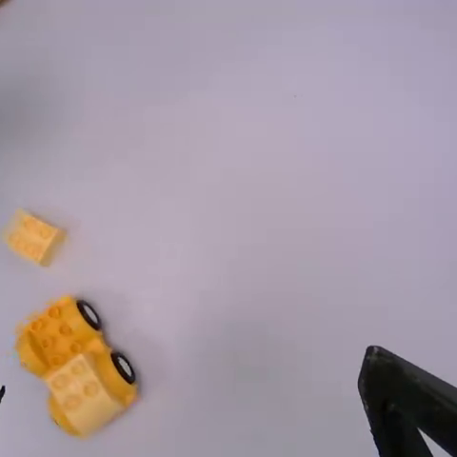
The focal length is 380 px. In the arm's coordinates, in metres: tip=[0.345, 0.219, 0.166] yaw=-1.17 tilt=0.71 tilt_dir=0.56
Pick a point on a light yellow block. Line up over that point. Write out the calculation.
Light yellow block: at (81, 395)
Spot straight below the gripper: (215, 340)
Offset right in the picture ≈ -0.090 m
Offset up in the picture ≈ -0.035 m
Picture right, in the arm's axes = (cos(yaw), sin(yaw)) = (cos(-1.17), sin(-1.17)) = (0.390, -0.921)
Picture up, in the arm's axes = (-sin(yaw), cos(yaw)) = (0.921, 0.390)
Move = offset right × picture right + offset up × picture up = -0.090 × (0.390, -0.921) + (-0.035) × (0.921, 0.390) = (-0.067, 0.069) m
Goal = tip + move = (0.345, 0.219) + (-0.067, 0.069) = (0.278, 0.288) m
Distance to move = √((-0.067)² + 0.069²) = 0.096 m
Lined up already (within 0.02 m)? 0.096 ≥ 0.02, so no
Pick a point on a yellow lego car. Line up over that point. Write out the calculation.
Yellow lego car: at (62, 347)
Spot straight below the gripper: (215, 340)
Offset right in the picture ≈ -0.114 m
Offset up in the picture ≈ -0.004 m
Picture right, in the arm's axes = (cos(yaw), sin(yaw)) = (cos(-1.17), sin(-1.17)) = (0.390, -0.921)
Picture up, in the arm's axes = (-sin(yaw), cos(yaw)) = (0.921, 0.390)
Move = offset right × picture right + offset up × picture up = -0.114 × (0.390, -0.921) + (-0.004) × (0.921, 0.390) = (-0.048, 0.103) m
Goal = tip + move = (0.345, 0.219) + (-0.048, 0.103) = (0.297, 0.322) m
Distance to move = √((-0.048)² + 0.103²) = 0.114 m
Lined up already (within 0.02 m)? 0.114 ≥ 0.02, so no
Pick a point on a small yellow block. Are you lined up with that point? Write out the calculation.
Small yellow block: at (32, 237)
Spot straight below the gripper: (215, 340)
Offset right in the picture ≈ -0.145 m
Offset up in the picture ≈ 0.081 m
Picture right, in the arm's axes = (cos(yaw), sin(yaw)) = (cos(-1.17), sin(-1.17)) = (0.390, -0.921)
Picture up, in the arm's axes = (-sin(yaw), cos(yaw)) = (0.921, 0.390)
Move = offset right × picture right + offset up × picture up = -0.145 × (0.390, -0.921) + 0.081 × (0.921, 0.390) = (0.018, 0.165) m
Goal = tip + move = (0.345, 0.219) + (0.018, 0.165) = (0.363, 0.384) m
Distance to move = √(0.018² + 0.165²) = 0.166 m
Lined up (within 0.02 m)? 0.166 ≥ 0.02, so no
